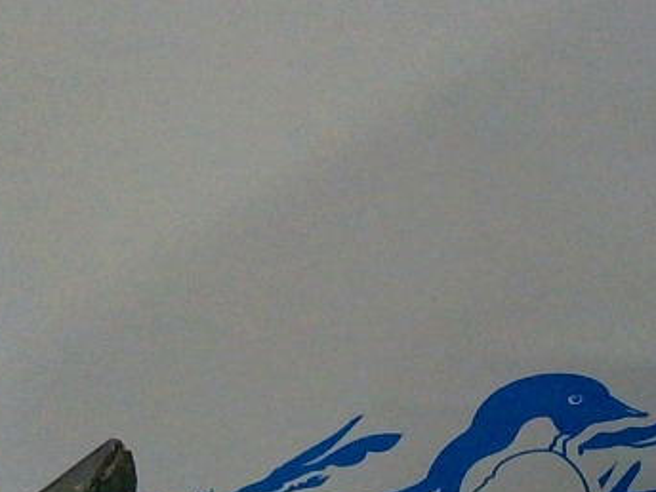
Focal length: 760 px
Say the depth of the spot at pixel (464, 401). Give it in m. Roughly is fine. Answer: 0.22
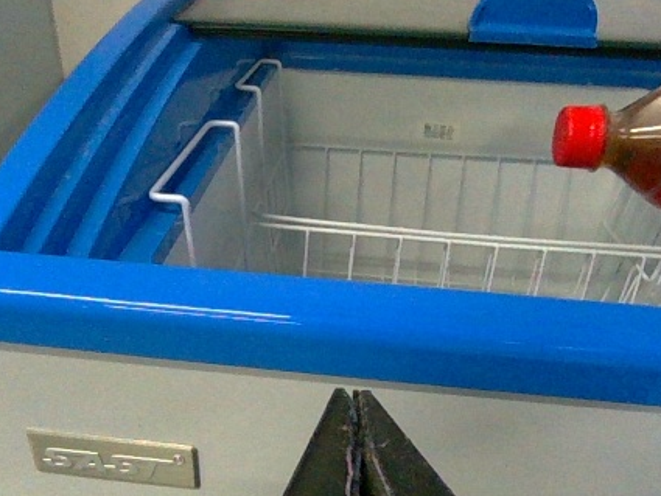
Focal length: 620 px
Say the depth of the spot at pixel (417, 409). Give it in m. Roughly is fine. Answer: 0.23
